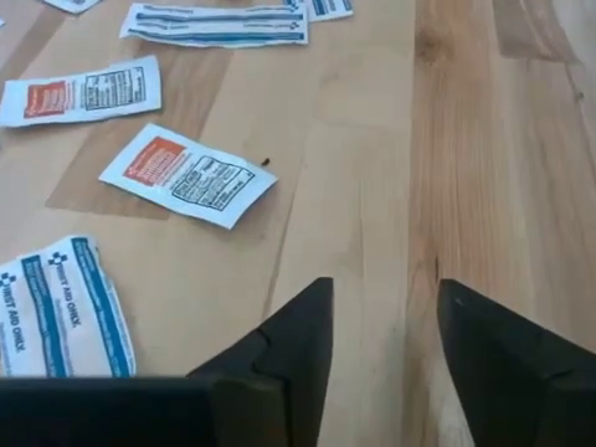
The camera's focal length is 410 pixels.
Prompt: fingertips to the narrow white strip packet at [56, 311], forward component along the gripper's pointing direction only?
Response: 1.1 cm

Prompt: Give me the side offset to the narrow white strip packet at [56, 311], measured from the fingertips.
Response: 10.1 cm left

